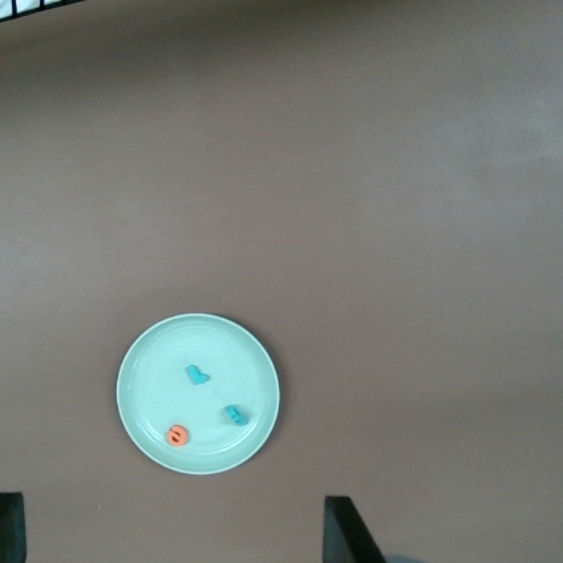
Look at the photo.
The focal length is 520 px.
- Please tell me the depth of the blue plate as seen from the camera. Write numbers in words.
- Sixty-four centimetres
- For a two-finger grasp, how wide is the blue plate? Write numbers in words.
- Twenty centimetres
